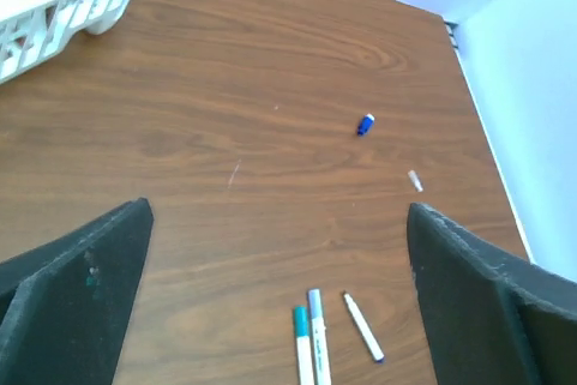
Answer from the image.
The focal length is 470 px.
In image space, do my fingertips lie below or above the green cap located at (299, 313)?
Above
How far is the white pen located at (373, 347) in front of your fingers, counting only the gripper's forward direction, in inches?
3.6in
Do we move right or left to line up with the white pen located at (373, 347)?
Right
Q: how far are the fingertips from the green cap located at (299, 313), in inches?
15.0in
